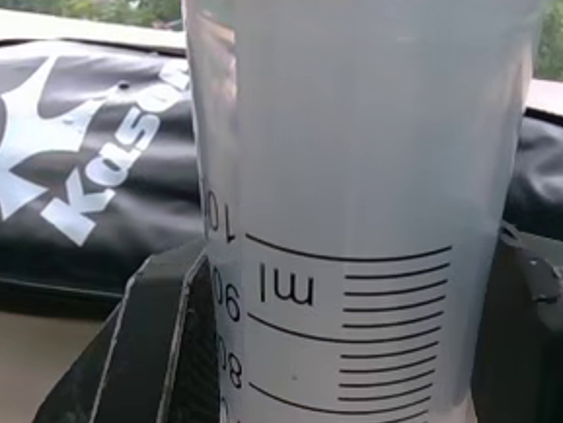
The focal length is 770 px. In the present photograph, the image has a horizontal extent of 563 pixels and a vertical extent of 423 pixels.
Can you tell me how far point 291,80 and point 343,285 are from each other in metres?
0.02

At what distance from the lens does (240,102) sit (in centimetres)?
7.5

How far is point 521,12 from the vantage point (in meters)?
0.07

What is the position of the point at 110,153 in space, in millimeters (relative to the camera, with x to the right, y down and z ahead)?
(-75, -25, 335)

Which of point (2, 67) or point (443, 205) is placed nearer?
point (443, 205)

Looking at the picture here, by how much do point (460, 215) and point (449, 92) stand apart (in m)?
0.01

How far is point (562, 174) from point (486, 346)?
25.4 centimetres

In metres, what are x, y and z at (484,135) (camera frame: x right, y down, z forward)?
(0.020, -0.007, 0.076)

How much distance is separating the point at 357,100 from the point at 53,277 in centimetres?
24.1

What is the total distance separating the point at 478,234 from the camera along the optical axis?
0.08 m

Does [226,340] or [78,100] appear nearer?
[226,340]

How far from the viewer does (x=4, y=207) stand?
31.2cm

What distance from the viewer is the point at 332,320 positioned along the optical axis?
81 millimetres

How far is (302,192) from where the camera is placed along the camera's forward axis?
0.248ft

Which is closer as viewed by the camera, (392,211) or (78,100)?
(392,211)

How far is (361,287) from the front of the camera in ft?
0.26

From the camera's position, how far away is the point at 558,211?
305mm

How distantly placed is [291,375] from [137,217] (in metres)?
0.23

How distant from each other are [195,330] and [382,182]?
0.083 feet

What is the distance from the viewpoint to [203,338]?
0.09 meters

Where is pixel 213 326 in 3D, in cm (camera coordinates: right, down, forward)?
(-0.8, 1.4, 9.1)
